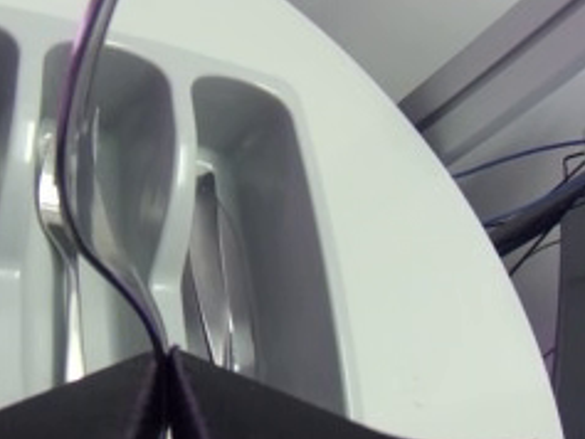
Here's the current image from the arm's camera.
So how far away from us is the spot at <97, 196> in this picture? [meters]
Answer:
Its depth is about 0.237 m.
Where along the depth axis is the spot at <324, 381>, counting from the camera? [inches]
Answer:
Close to 8.9 in.
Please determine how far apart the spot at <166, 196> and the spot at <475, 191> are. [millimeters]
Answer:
I get 918 mm.
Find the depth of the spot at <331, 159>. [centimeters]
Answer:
That's 37.0 cm.
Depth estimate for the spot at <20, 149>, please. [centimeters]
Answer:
17.8 cm, roughly.
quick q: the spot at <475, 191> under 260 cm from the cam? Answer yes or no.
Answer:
yes
